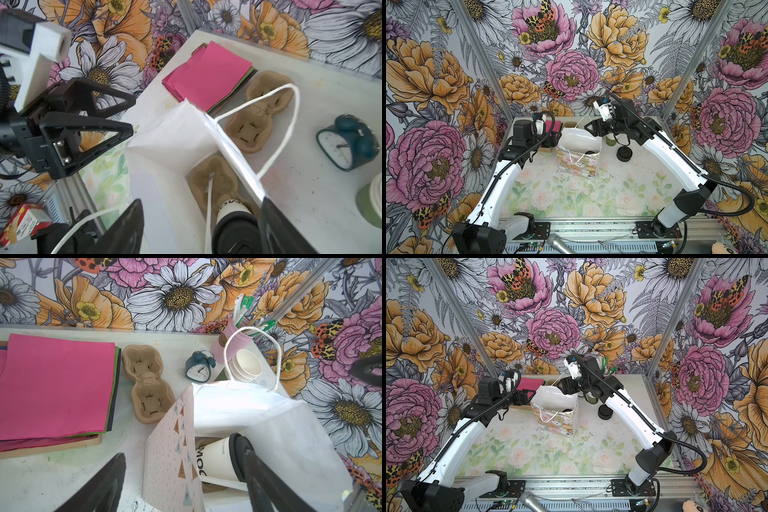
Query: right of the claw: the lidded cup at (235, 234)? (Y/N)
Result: Y
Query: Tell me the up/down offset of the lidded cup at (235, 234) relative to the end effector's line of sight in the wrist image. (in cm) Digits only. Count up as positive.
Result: -17.5
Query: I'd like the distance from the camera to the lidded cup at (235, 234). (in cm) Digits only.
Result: 24.9
